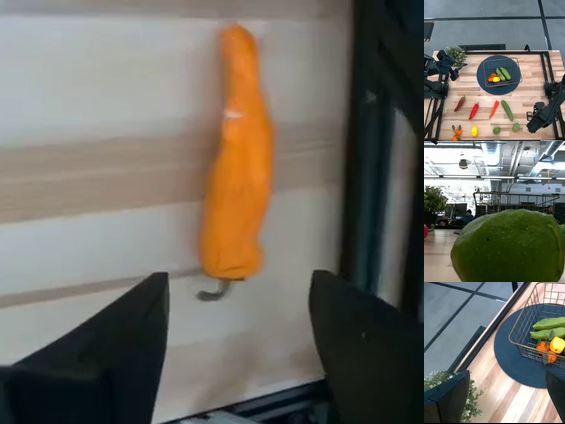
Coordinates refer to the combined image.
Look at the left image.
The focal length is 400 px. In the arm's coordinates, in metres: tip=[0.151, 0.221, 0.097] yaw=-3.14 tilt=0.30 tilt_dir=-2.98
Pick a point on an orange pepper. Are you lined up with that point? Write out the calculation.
Orange pepper: pixel (238, 171)
Going straight down, the gripper lands at: (163, 193)
Offset right in the picture ~ 0.033 m
Offset up in the picture ~ 0.015 m
Picture right, in the arm's axes = (cos(yaw), sin(yaw)) = (cos(-3.14), sin(-3.14)) = (-1.000, -0.002)
Picture up, in the arm's axes = (-sin(yaw), cos(yaw)) = (0.002, -1.000)
Move = offset right * picture right + offset up * picture up = 0.033 * (-1.000, -0.002) + 0.015 * (0.002, -1.000) = (-0.033, -0.015) m
Goal = tip + move = (0.151, 0.221) + (-0.033, -0.015) = (0.118, 0.206) m
Distance to move = sqrt((-0.033)**2 + (-0.015)**2) = 0.036 m
Lined up (within 0.02 m)? 0.036 >= 0.02, so no
